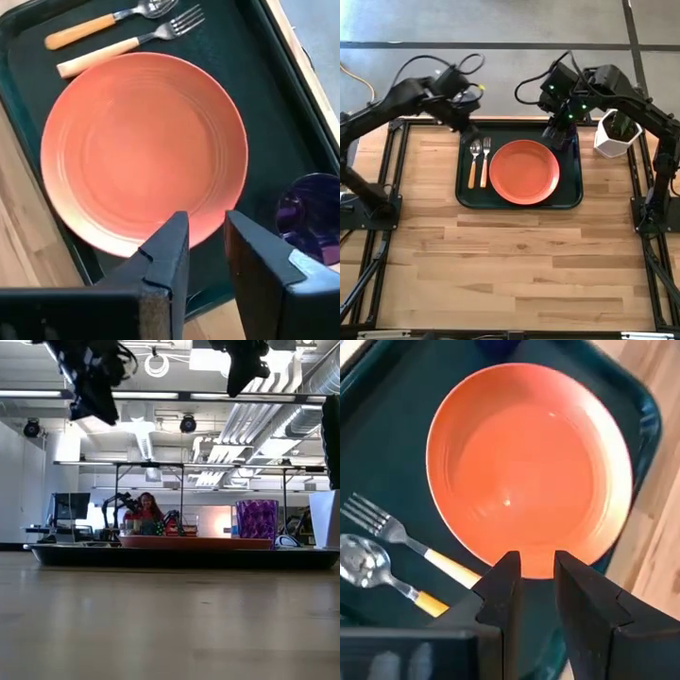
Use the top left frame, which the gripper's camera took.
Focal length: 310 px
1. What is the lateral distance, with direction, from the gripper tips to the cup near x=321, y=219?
6.5 inches to the right
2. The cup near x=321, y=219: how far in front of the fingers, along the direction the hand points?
9.4 inches
